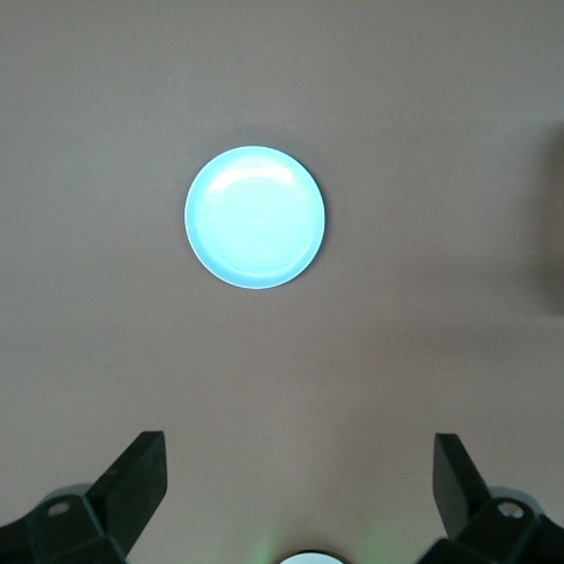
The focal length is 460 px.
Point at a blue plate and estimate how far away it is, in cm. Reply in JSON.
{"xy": [255, 206], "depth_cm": 60.9}
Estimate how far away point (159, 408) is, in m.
0.673
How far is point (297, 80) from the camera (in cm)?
58.4
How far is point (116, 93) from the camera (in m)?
0.596
